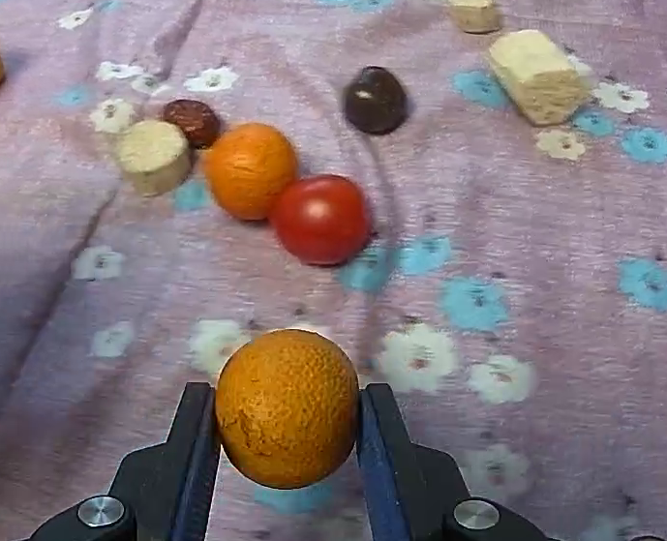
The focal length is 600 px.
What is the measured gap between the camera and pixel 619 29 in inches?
10.80

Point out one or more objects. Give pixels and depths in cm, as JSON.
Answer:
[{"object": "small orange", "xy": [287, 409], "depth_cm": 10.4}]

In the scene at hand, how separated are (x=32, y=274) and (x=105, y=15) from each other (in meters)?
0.198

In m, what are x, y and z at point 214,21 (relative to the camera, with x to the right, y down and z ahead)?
(-0.063, -0.135, 0.299)

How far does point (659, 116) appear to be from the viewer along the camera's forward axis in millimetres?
232

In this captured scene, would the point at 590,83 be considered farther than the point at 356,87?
Yes

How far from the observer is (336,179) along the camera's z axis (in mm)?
190

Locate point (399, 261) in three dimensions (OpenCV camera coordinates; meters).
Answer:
(0.022, -0.003, 0.198)

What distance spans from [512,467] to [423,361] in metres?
0.042

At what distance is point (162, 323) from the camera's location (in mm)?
189

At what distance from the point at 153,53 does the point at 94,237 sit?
11.9 cm

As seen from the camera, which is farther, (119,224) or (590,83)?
(590,83)

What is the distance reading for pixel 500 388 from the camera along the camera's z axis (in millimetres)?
167

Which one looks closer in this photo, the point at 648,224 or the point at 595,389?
the point at 595,389

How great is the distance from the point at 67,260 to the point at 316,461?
14.7 centimetres

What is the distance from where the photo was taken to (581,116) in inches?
9.26

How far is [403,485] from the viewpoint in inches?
3.41

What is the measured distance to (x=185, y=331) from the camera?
7.35 inches
